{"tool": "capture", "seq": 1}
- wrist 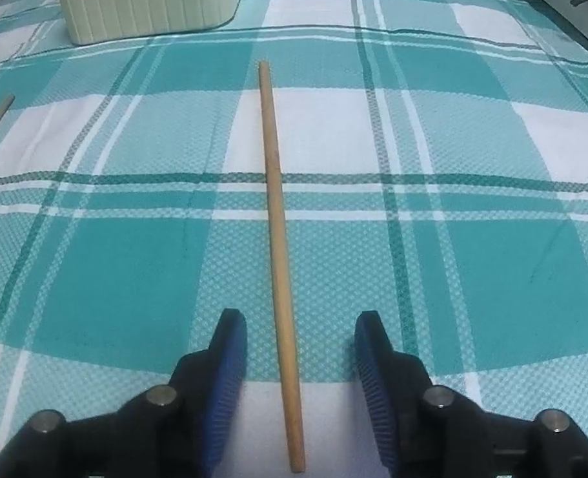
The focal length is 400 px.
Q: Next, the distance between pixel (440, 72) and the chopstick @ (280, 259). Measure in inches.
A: 7.2 inches.
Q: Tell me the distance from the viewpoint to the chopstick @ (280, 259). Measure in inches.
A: 6.1 inches.
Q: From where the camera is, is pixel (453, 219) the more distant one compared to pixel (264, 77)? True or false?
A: False.
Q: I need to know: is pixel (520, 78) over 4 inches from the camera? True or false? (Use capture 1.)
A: True.
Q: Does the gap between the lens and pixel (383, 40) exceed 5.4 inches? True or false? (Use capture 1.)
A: True.
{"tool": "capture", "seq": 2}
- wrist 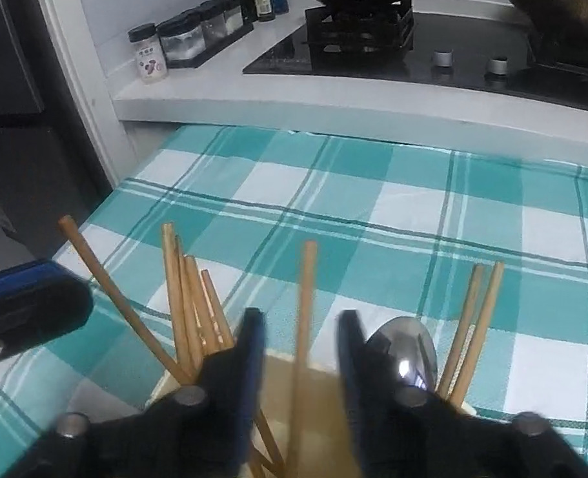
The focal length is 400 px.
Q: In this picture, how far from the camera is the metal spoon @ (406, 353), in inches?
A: 6.7 inches.
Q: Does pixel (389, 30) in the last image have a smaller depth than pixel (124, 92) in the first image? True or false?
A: False.
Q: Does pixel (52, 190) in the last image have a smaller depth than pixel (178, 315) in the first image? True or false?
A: False.
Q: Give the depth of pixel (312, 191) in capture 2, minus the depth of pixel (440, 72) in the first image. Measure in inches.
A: 8.8 inches.
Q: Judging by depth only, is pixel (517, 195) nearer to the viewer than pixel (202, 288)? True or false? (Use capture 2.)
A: False.
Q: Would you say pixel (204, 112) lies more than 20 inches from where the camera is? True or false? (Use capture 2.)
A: True.
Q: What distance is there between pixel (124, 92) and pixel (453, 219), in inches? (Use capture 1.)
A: 8.4 inches.
